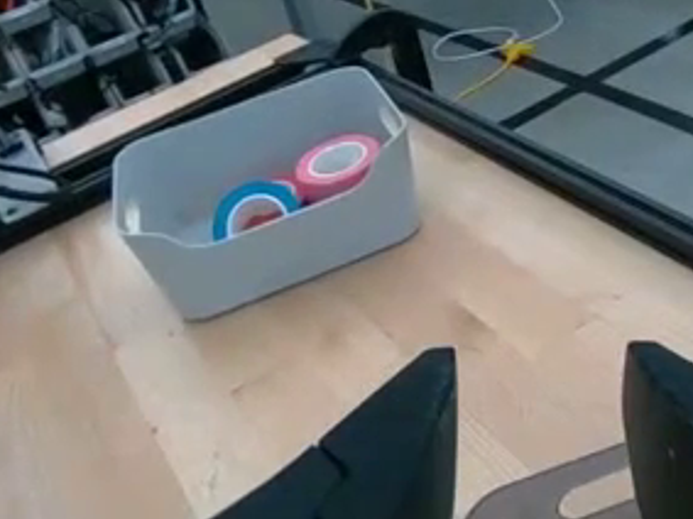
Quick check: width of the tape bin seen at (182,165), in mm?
183 mm.
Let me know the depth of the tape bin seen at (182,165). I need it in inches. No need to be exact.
23 in.
